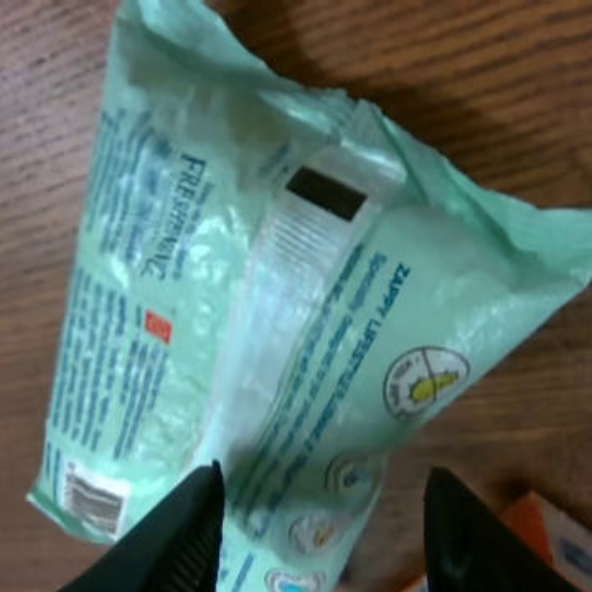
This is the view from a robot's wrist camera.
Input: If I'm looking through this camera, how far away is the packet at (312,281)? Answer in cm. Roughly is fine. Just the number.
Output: 7
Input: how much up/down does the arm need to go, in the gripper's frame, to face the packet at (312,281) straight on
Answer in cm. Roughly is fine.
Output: up 4
